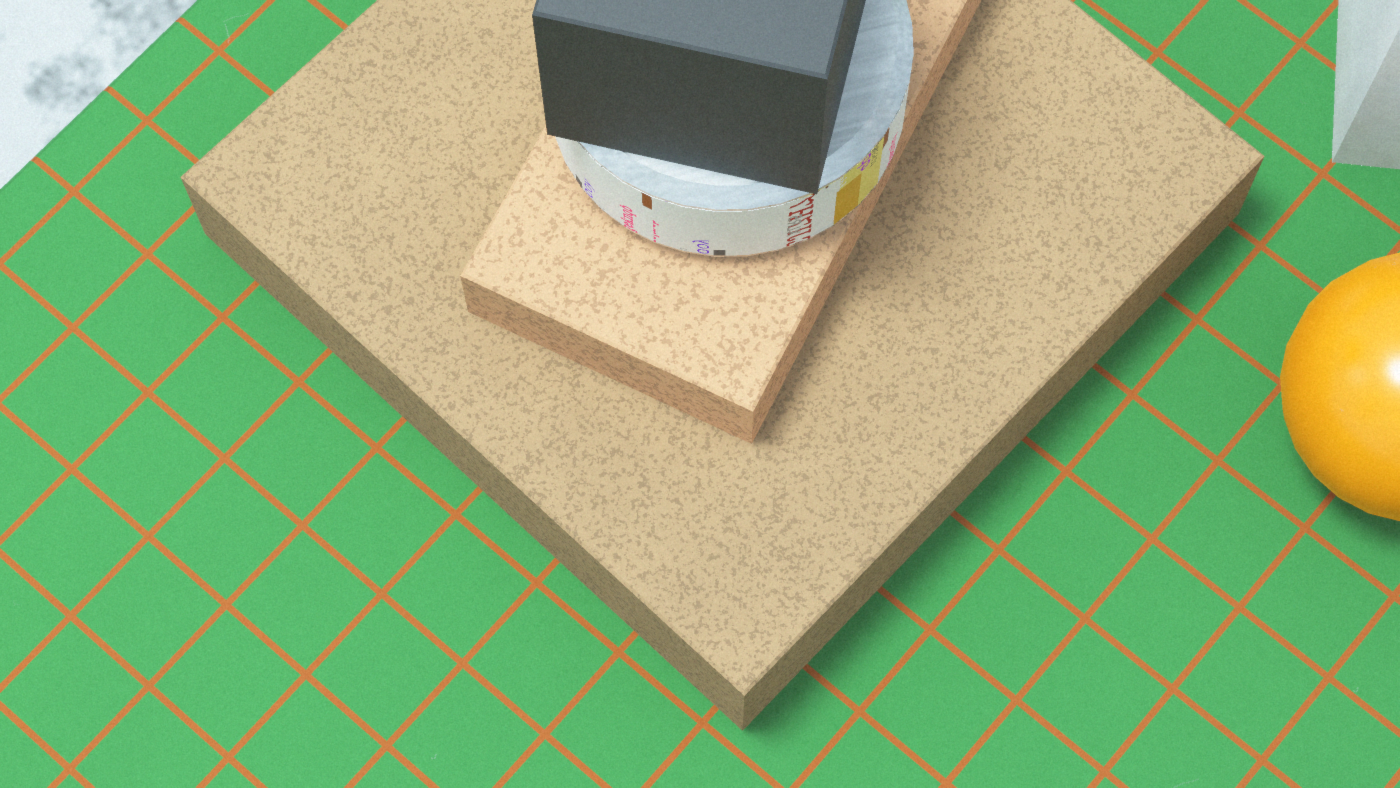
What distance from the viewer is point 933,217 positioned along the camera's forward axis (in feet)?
2.190

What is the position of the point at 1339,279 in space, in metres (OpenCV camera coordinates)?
(0.155, -0.028, 0.656)

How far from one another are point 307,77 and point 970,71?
0.166 meters

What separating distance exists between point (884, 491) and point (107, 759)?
0.654 feet

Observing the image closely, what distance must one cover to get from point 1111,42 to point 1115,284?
0.217 feet

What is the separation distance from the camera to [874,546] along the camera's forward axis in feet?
2.094

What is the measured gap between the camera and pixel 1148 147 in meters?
0.674

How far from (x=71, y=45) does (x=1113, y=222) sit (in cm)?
85.9

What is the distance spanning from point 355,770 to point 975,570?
160 mm

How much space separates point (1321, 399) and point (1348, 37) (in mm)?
118

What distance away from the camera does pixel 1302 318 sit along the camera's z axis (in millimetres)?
659

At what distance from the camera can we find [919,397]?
65.1 centimetres

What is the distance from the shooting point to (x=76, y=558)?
2.218 ft

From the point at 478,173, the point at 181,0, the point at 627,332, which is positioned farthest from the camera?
the point at 181,0

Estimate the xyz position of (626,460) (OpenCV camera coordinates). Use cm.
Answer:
(-1.7, 1.6, 64.6)

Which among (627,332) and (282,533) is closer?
(627,332)

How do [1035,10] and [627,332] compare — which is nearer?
[627,332]

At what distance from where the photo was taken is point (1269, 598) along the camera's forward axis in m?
0.672

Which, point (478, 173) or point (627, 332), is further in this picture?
point (478, 173)

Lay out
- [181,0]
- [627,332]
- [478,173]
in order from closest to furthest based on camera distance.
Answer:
[627,332] < [478,173] < [181,0]

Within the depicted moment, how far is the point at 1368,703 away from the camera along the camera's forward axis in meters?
0.662

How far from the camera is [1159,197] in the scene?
0.669m

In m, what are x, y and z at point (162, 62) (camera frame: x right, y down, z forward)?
(-0.143, -0.088, 0.724)
